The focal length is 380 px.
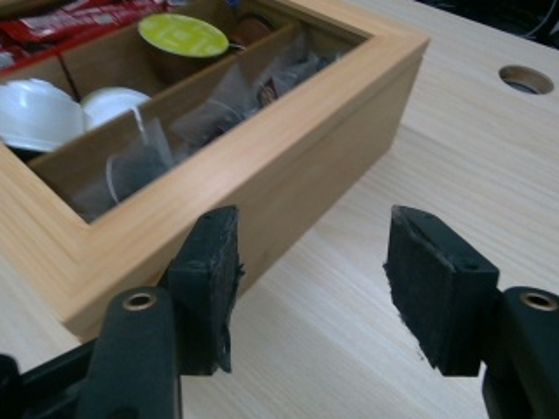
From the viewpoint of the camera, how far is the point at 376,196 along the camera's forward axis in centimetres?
25.5

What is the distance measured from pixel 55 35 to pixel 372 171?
8.42 inches

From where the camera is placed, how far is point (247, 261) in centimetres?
18.6

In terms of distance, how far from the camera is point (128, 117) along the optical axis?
180 mm

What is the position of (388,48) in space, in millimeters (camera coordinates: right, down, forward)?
(61, -90, 211)

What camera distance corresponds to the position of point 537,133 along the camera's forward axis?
307mm

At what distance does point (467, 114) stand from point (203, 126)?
0.756 feet

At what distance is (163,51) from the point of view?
216 millimetres

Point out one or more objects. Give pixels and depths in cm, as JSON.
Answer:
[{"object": "capsule", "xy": [180, 35], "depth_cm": 22.7}]

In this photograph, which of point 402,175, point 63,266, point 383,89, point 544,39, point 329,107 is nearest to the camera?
point 63,266

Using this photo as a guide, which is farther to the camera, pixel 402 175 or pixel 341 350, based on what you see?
pixel 402 175

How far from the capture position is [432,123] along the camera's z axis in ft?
1.010

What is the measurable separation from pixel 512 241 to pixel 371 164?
102 millimetres

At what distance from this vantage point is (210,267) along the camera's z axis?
0.229 feet

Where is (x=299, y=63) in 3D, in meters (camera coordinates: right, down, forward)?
(0.013, -0.097, 0.252)

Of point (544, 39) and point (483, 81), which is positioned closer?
point (483, 81)

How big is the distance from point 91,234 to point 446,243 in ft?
0.342

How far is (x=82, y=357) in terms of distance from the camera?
0.206ft
